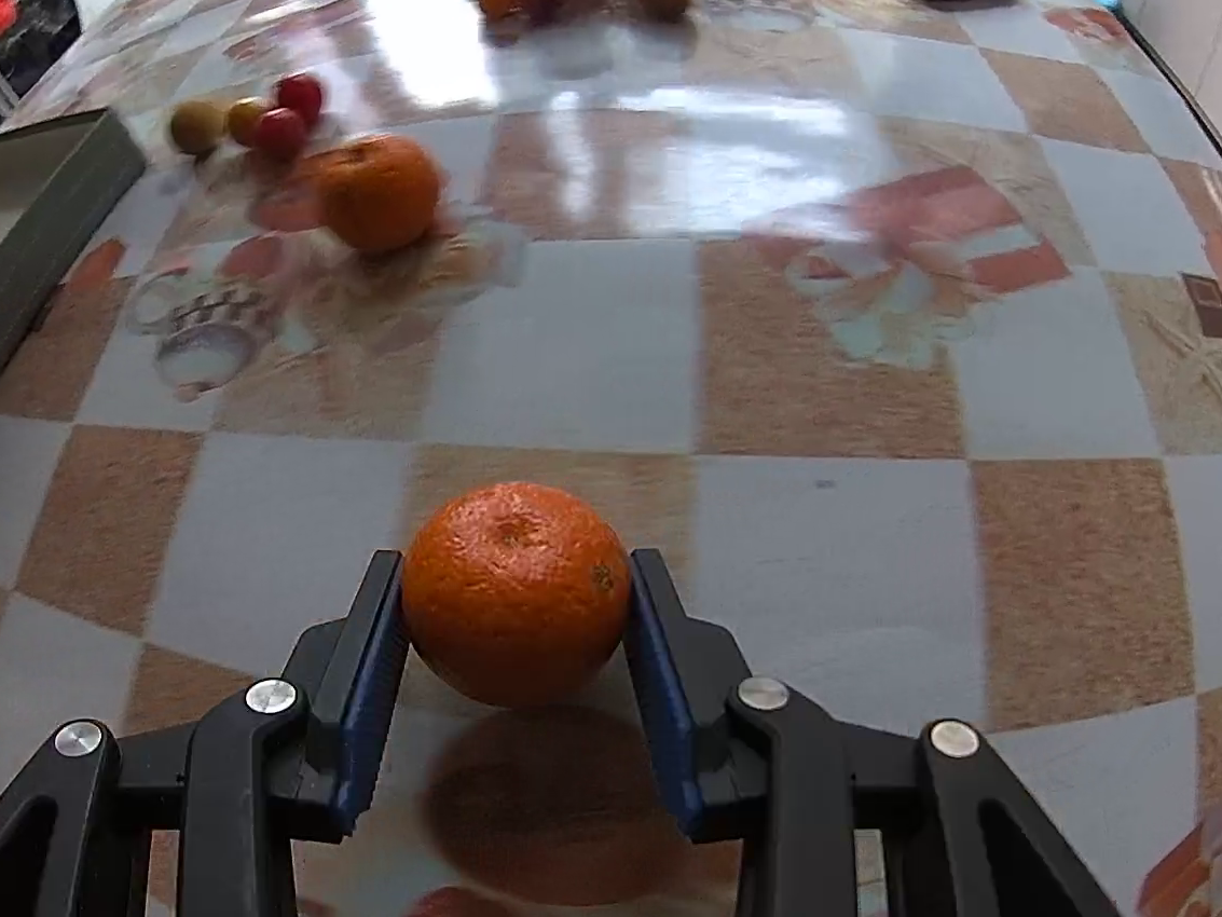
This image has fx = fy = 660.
How wide does the orange at <515, 575> measure in centimeters? Answer: 3.6cm
From where this photo was taken, how far away is the orange at <515, 575> in centimeters? Answer: 9.7cm
What depth does the camera see the red tomato at <299, 93> at in centimeters? Answer: 23.0cm
